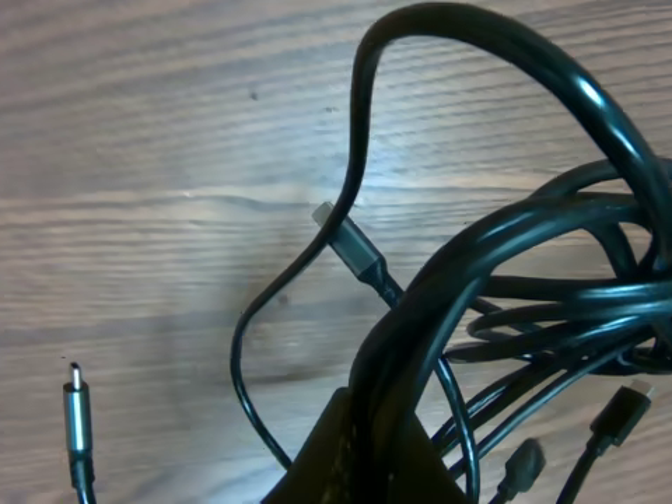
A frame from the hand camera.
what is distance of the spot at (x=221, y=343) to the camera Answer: 27.6 cm
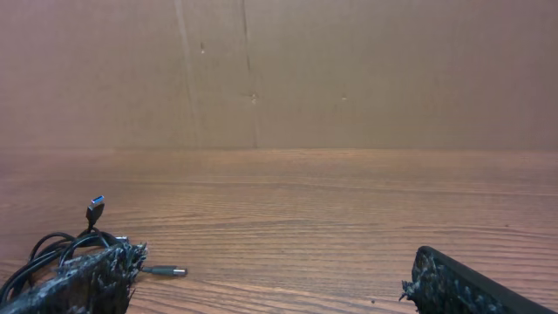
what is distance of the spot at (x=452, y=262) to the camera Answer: 7.8 cm
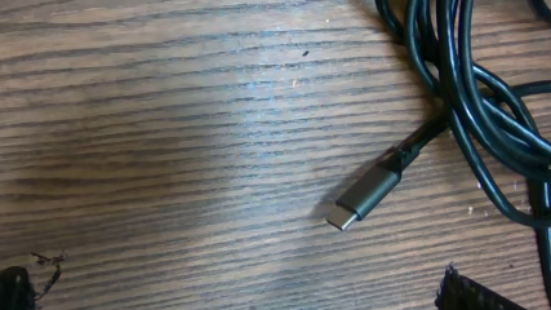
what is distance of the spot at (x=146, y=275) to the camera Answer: 14.7 cm
